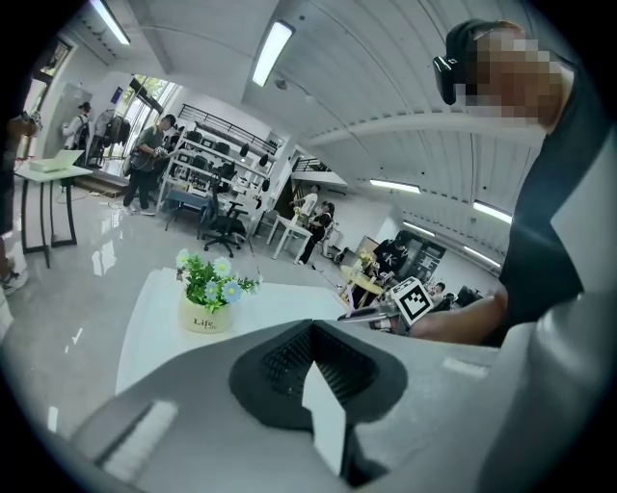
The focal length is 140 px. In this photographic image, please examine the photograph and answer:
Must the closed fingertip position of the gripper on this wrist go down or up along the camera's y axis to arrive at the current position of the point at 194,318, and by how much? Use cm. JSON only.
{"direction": "down", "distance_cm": 8.3}

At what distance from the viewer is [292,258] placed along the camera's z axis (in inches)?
132.91

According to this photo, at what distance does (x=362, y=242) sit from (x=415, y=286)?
401.2 cm

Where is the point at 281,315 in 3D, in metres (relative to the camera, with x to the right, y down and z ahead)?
(-0.097, 0.217, 0.445)

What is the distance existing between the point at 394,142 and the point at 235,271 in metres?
3.16

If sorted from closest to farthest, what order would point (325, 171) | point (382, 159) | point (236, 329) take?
point (236, 329), point (382, 159), point (325, 171)

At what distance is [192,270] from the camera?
0.22 m

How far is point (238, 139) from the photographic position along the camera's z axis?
223.3 cm

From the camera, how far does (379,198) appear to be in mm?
4302

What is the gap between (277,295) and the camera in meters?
0.54

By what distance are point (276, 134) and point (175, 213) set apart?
26.374 ft

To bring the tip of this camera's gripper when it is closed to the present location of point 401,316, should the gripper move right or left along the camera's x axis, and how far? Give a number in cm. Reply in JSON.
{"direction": "right", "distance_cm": 16.9}

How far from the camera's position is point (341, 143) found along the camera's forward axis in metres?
2.75

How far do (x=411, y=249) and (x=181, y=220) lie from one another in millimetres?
6544

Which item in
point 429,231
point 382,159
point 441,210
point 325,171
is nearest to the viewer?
point 382,159

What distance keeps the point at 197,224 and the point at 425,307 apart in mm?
3246

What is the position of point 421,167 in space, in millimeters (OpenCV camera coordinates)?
(2006, -1485, 2063)

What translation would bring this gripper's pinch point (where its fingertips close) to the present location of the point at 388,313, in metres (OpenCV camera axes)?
(0.153, 0.082, 0.159)

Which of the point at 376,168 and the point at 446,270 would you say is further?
the point at 446,270

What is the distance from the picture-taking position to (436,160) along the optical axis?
1683mm

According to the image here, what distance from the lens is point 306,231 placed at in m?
2.70

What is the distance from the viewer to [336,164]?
147.70 inches

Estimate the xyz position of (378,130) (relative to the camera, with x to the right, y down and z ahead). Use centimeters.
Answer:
(97.7, -172.1, 166.1)

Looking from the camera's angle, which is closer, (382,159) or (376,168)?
(382,159)

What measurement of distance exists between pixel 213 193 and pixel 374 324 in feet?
7.16

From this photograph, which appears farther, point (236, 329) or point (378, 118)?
point (378, 118)

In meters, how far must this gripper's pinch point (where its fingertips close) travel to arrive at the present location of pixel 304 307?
0.47
